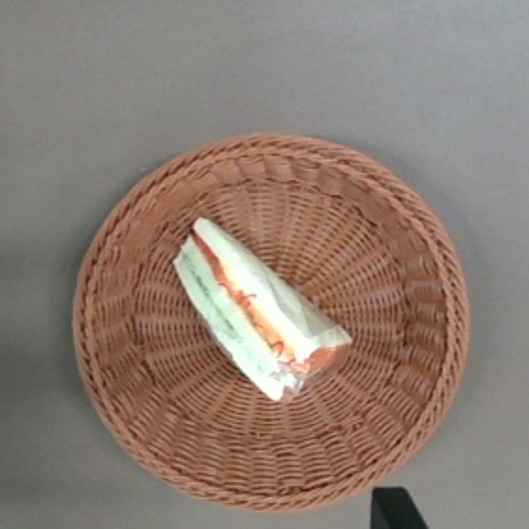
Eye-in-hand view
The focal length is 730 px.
Report the depth value at the woven basket. I need it in metres. Digits only.
=> 0.573
Check whether the woven basket measures more than 0.2 metres from side to side. (Y/N)
=> Y
